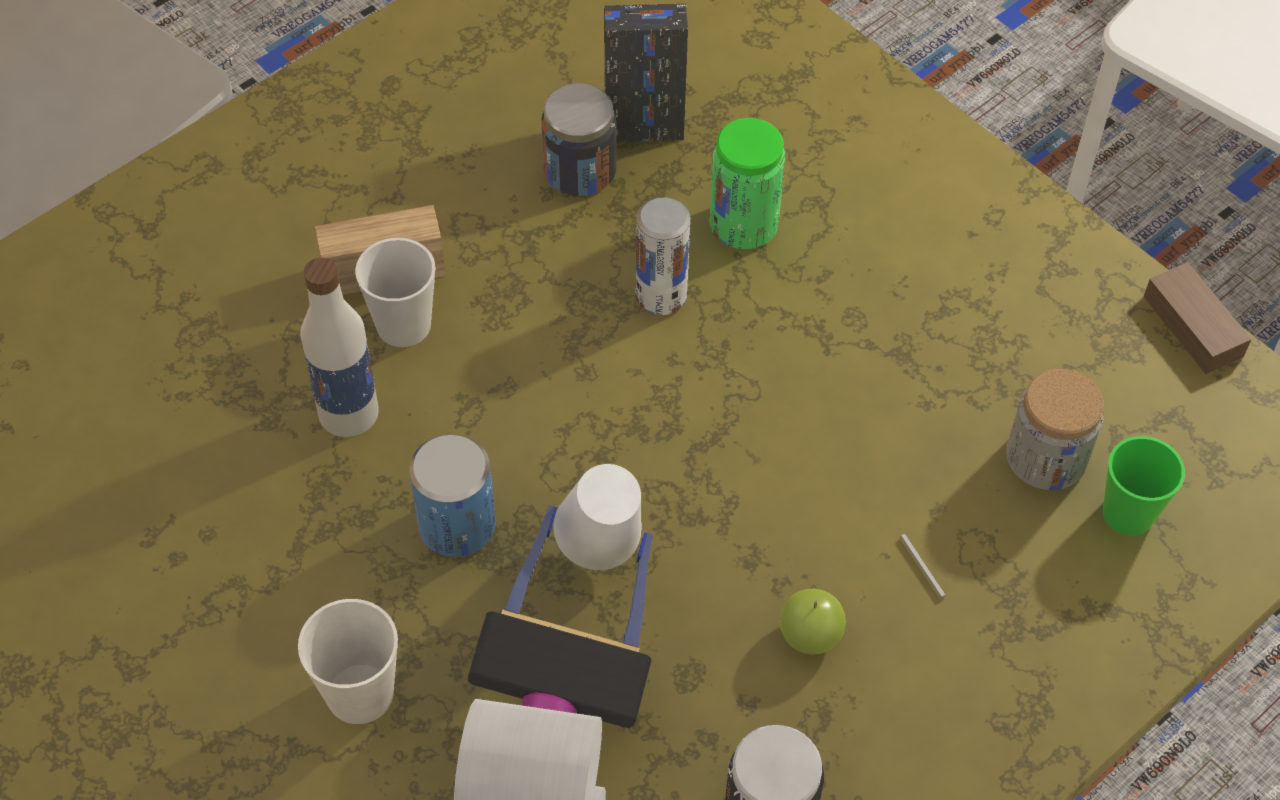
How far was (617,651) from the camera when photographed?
1827 millimetres

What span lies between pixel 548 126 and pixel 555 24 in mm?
253

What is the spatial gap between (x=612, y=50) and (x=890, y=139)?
1.103ft

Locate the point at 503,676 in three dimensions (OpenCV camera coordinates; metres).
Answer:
(-0.119, 0.241, 1.804)

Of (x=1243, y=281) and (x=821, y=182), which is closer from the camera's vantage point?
(x=821, y=182)

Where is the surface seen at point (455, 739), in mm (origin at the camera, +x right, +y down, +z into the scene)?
(-166, 306, 1863)

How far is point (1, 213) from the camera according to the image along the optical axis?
8.745ft

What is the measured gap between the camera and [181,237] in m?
2.179

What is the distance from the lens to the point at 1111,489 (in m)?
1.940

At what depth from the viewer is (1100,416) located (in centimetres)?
193.9

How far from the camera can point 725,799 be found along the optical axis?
1795 millimetres

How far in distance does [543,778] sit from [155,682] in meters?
0.518

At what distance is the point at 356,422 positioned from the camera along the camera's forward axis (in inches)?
79.74

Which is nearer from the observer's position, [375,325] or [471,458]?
[471,458]

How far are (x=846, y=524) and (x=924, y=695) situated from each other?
0.626 feet

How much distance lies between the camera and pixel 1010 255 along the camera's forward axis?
2174 mm

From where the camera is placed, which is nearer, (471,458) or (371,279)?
(471,458)

